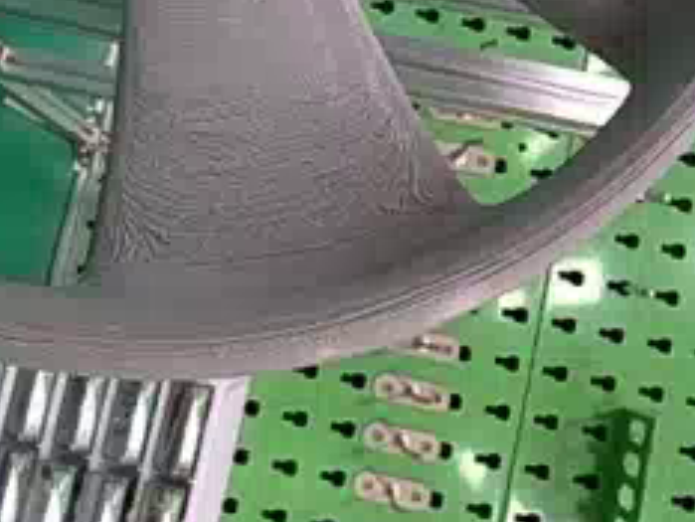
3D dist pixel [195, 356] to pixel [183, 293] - 0.02 meters
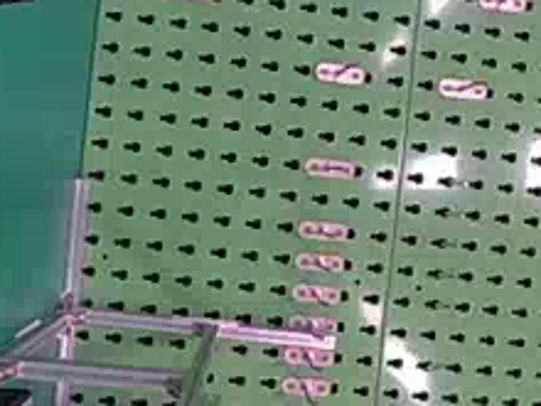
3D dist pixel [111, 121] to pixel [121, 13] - 0.17 meters
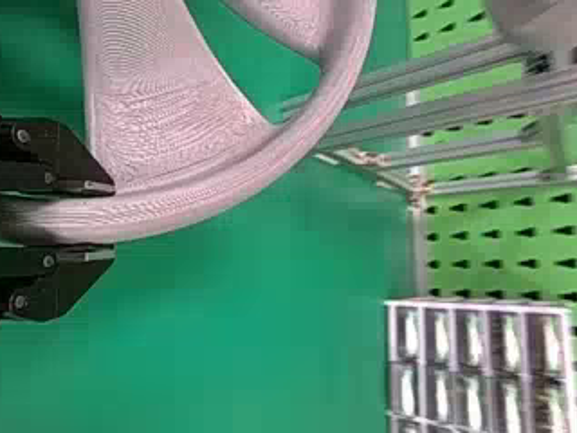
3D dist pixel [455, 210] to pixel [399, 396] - 0.34 meters
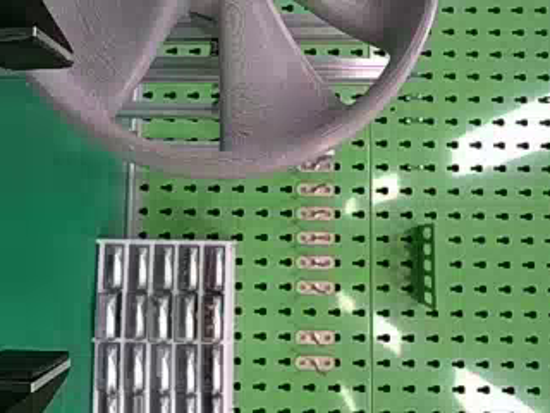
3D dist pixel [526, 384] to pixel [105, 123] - 0.91 meters
